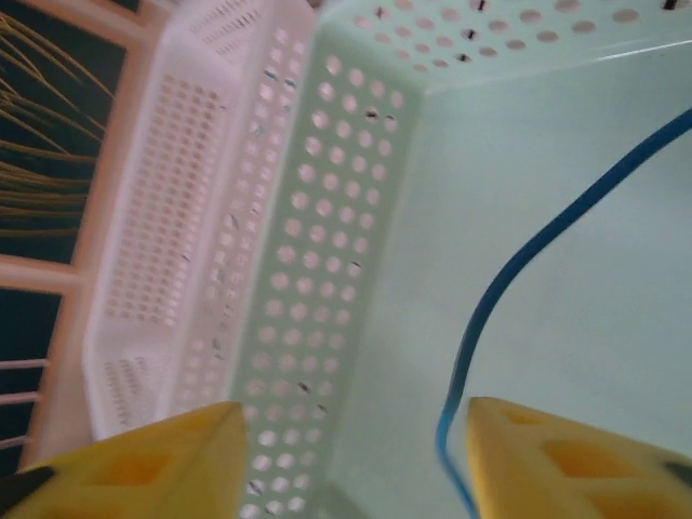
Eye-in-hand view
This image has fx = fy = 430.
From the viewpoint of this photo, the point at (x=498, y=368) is 19.4 cm away.
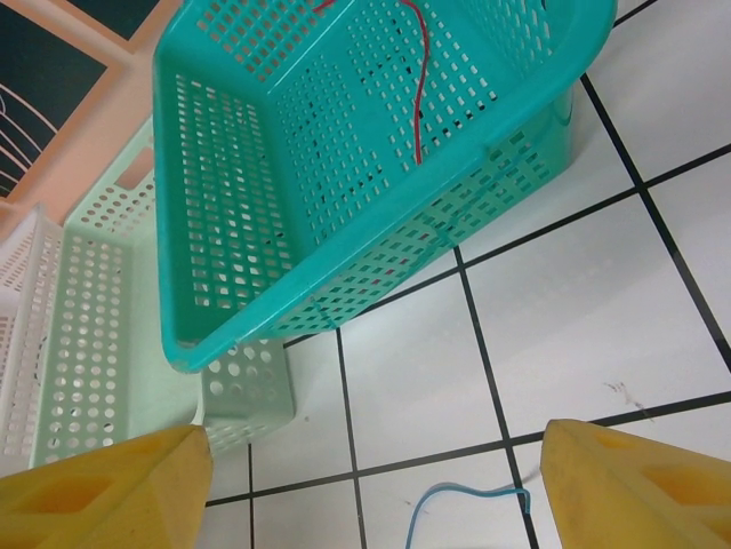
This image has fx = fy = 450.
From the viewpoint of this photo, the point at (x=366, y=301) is 28.4 cm away.
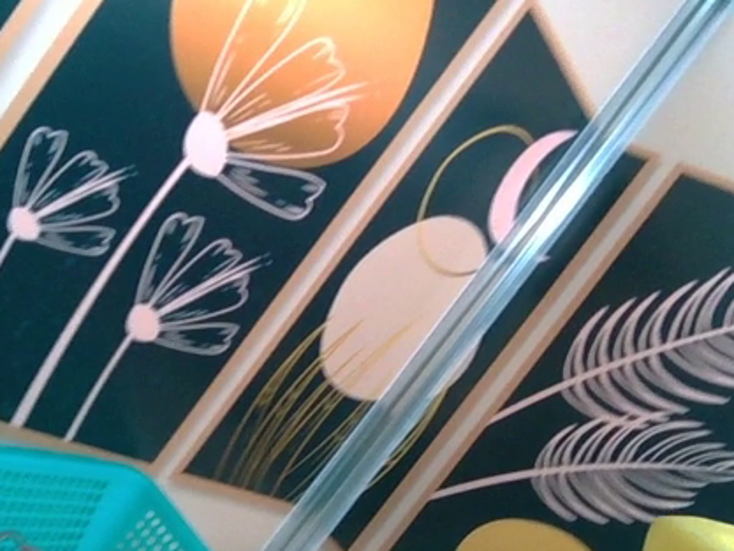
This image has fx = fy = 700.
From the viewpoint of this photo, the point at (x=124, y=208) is 55.1 cm away.
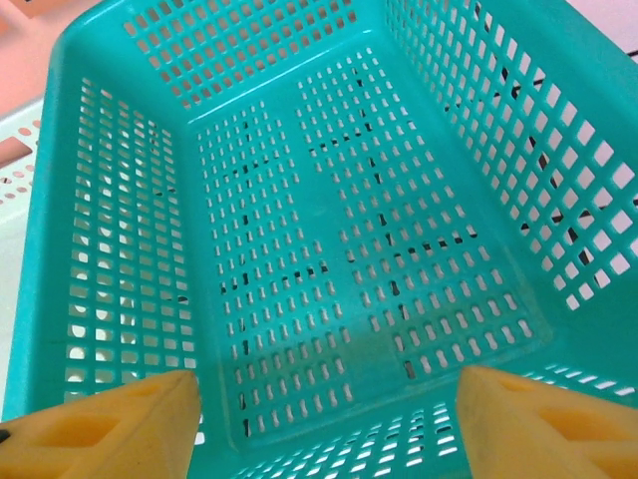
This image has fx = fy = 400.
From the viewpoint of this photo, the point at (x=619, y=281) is 14.7 cm away.
